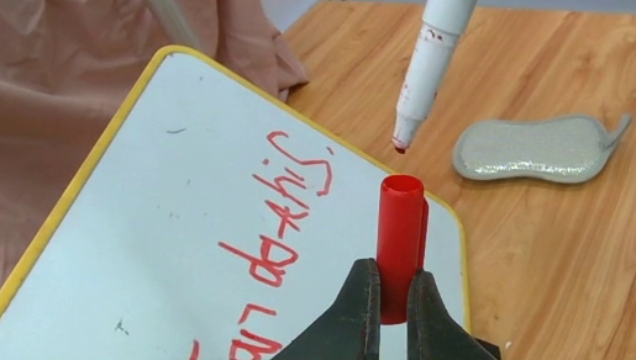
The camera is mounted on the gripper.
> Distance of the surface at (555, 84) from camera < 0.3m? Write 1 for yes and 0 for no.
0
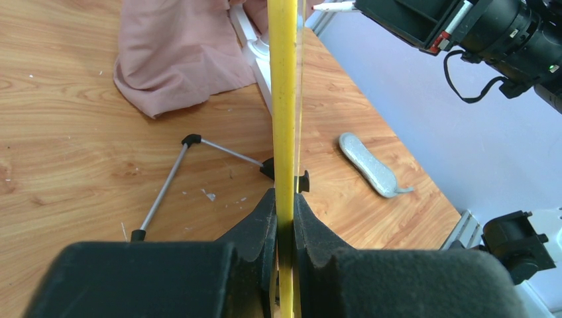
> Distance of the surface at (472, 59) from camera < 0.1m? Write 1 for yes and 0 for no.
0
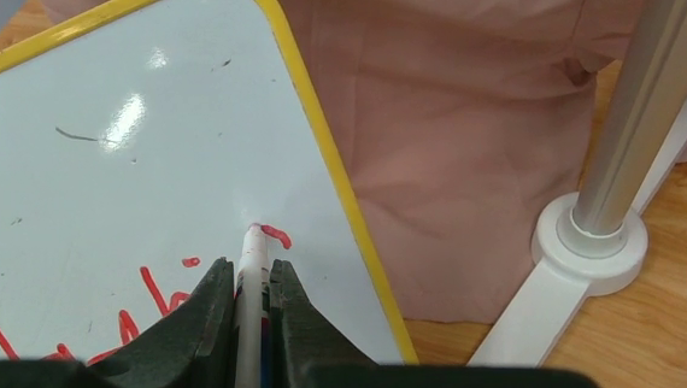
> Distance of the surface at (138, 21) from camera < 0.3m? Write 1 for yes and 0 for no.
1
